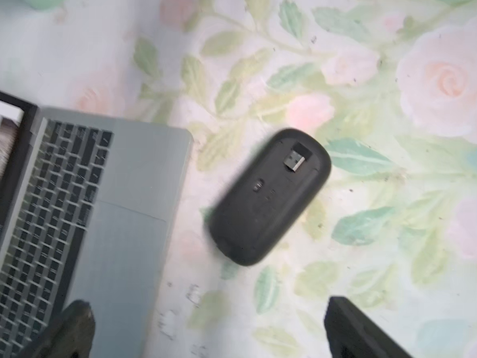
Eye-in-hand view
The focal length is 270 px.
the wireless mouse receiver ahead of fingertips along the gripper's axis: 12.3 centimeters
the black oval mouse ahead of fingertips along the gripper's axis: 11.2 centimeters
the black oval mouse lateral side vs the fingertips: right
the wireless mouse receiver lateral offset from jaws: right 6.9 centimeters
